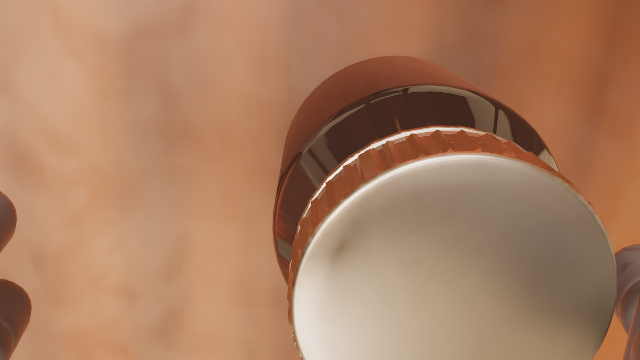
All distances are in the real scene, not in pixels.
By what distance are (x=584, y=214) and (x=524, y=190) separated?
0.012m

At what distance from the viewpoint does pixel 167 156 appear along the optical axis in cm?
18.2

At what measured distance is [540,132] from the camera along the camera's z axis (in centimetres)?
18.1

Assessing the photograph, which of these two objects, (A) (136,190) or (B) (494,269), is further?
(A) (136,190)

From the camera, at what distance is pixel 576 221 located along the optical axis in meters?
0.093

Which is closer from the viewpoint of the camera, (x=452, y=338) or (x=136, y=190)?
(x=452, y=338)

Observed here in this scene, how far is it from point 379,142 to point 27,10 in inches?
4.91

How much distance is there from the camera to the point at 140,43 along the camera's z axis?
170 millimetres

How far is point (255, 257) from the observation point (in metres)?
0.195

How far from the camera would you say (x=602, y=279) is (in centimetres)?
9.7

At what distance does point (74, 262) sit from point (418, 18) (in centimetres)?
14.4

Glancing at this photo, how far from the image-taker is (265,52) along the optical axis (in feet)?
0.562

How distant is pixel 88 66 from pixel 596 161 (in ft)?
0.553

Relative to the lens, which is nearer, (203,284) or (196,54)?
(196,54)

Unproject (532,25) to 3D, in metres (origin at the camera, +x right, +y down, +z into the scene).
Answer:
(0.066, -0.048, 0.170)

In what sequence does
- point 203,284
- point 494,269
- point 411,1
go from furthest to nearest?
point 203,284 → point 411,1 → point 494,269

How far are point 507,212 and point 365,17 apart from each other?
0.095 metres

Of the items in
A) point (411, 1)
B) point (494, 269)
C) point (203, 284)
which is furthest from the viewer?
point (203, 284)

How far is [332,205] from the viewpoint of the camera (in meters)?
0.094

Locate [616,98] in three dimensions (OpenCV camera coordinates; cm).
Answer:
(9.6, -2.6, 17.8)

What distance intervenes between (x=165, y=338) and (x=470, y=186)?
153 mm

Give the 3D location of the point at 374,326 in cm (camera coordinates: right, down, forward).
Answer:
(1.0, 2.7, 10.0)

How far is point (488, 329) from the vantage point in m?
0.100
